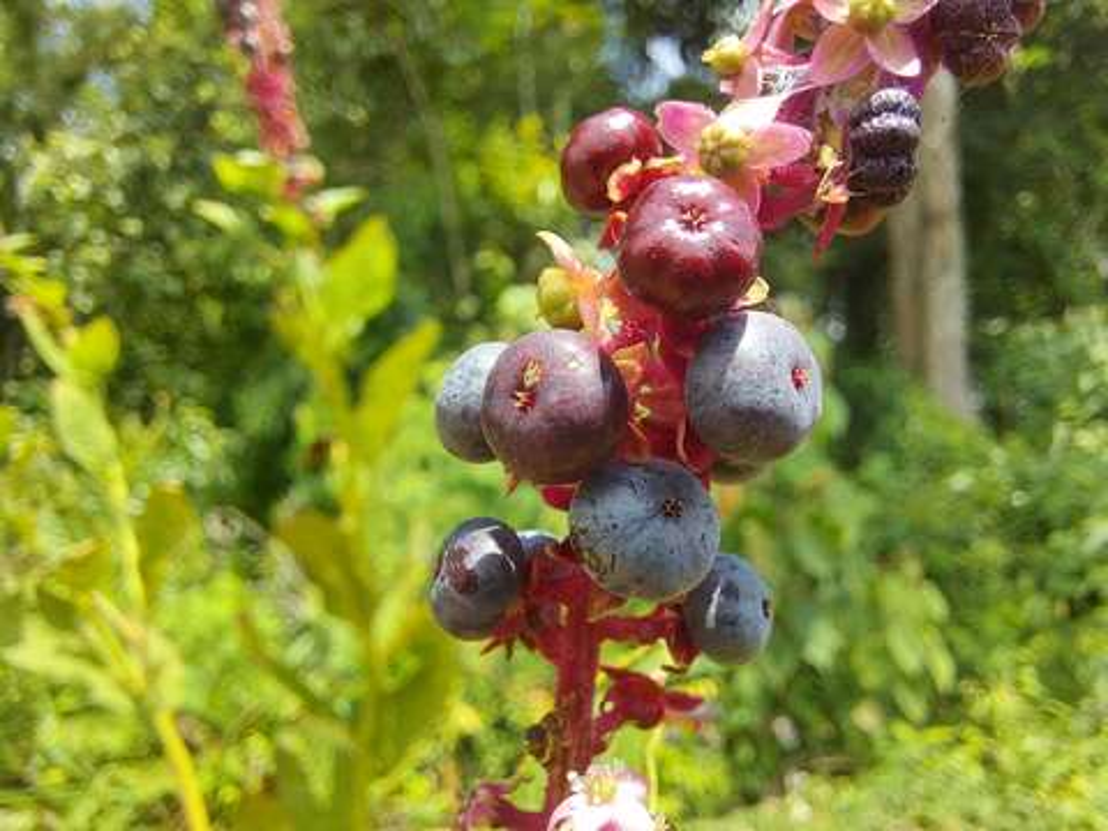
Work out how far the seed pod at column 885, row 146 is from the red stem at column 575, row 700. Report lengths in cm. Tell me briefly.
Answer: Straight line: 3.8 centimetres.
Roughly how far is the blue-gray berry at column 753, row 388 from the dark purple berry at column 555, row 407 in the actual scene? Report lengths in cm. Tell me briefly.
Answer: roughly 1.1 centimetres
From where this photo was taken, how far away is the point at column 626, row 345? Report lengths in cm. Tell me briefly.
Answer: Its depth is about 10.1 centimetres.
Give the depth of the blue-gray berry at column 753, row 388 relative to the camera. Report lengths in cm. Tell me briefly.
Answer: Around 9.5 centimetres.
